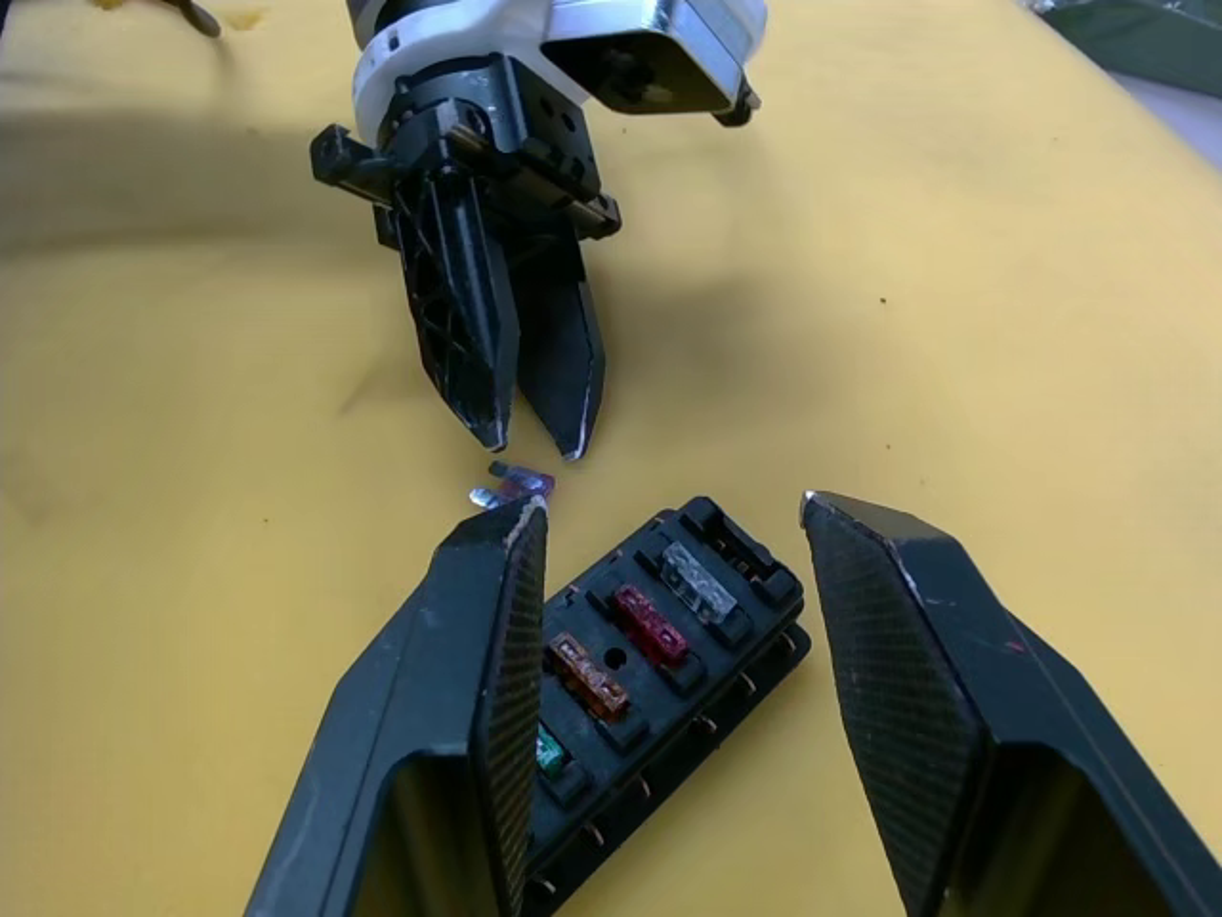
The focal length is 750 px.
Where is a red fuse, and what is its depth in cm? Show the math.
Position in the image: (652, 631)
Opposite edges: (615, 593), (679, 662)
Size in the image = √((679 − 615)² + (662 − 593)²) = 94 px
Real size ≈ 2.1 cm
Distance = focal length × real size ÷ size in the image = 750 × 2.1 ÷ 94 = 16.8 cm
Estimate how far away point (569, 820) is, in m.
0.145
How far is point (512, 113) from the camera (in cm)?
19.8
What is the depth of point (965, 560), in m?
0.074
